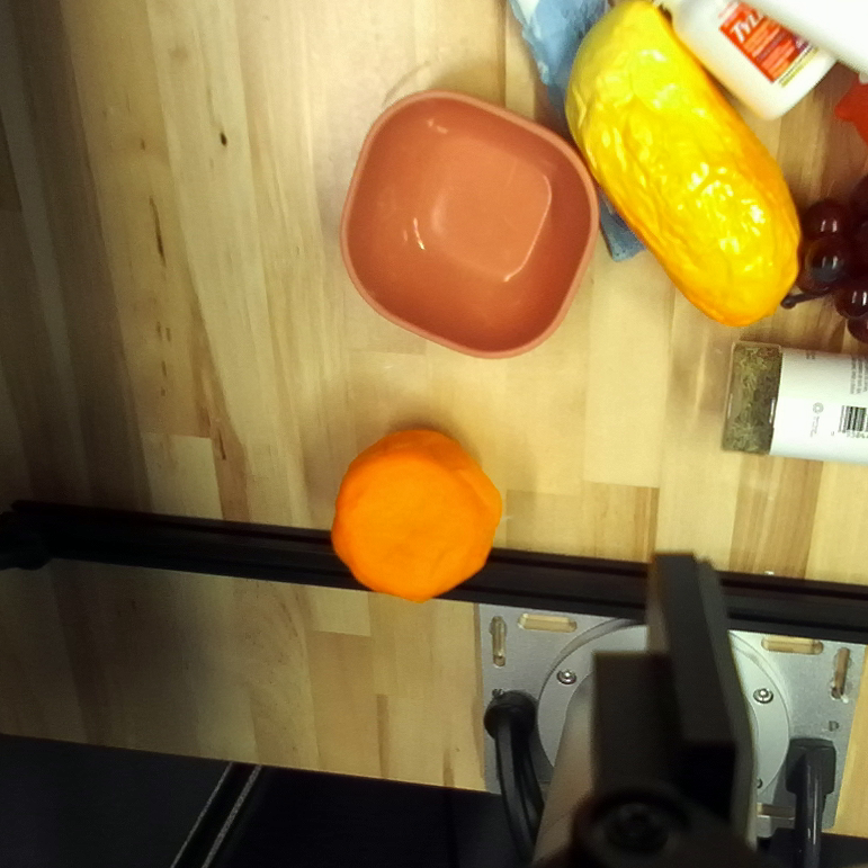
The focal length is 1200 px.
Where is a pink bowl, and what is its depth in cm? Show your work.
Location: (474, 203)
Edge pixels: (352, 178), (583, 271)
Size in the image = sqrt((583 - 352)**2 + (271 - 178)**2) = 249 px
Physical size ~ 9.6 cm
Distance from the camera = focal length * physical size / size in the image = 1200 * 9.6 / 249 = 46.3 cm
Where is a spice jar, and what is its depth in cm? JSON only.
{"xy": [820, 405], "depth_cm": 46.2}
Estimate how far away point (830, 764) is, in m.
0.604
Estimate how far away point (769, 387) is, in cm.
46.6
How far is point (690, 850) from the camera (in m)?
0.099
